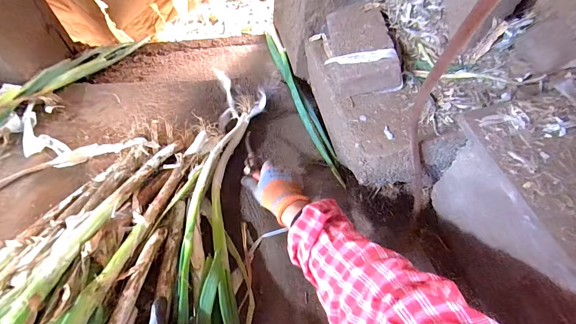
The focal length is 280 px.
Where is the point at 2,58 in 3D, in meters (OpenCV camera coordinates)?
(-0.578, -0.209, 0.576)

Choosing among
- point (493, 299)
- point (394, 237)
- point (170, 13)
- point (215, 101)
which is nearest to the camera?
point (493, 299)

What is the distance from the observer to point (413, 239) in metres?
0.553

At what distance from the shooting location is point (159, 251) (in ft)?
1.613

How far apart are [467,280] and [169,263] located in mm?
506

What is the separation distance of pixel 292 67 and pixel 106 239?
59.7 centimetres

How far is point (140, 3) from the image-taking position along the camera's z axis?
91.9cm

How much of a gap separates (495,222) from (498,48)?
0.309 meters

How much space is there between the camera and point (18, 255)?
442 mm

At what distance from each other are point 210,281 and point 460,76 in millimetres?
552

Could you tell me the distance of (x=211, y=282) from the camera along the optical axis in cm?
45.8

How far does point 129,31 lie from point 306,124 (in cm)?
69.5

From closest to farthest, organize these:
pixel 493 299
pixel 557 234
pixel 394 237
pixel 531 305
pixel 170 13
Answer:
pixel 557 234, pixel 531 305, pixel 493 299, pixel 394 237, pixel 170 13

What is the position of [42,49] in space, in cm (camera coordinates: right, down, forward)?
(-60.2, -27.5, 69.8)

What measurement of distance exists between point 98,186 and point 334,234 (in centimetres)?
41.6

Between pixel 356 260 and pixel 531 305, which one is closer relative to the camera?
pixel 356 260

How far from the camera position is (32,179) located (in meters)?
0.534

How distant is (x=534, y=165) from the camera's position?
35.4 centimetres

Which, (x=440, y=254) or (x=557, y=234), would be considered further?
(x=440, y=254)

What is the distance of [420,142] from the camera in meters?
0.462

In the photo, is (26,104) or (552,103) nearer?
(552,103)

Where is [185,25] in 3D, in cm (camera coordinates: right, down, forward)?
(-76.3, -101.6, 212.7)

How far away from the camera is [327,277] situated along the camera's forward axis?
353 mm
